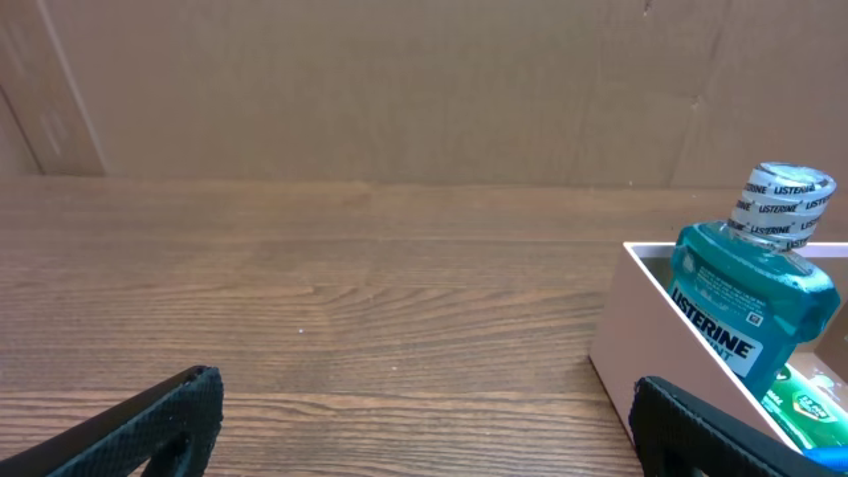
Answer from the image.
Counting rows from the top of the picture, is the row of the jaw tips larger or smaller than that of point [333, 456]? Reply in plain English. The row number is smaller for the jaw tips.
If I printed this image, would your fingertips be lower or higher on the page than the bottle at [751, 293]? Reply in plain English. The fingertips are lower in the image.
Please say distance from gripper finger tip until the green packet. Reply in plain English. Roughly 28.7 cm.
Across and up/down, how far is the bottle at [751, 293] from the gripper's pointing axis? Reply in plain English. Move 15.9 cm to the right and 4.2 cm down.
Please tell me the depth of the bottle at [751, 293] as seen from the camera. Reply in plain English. It's about 20.7 cm away.
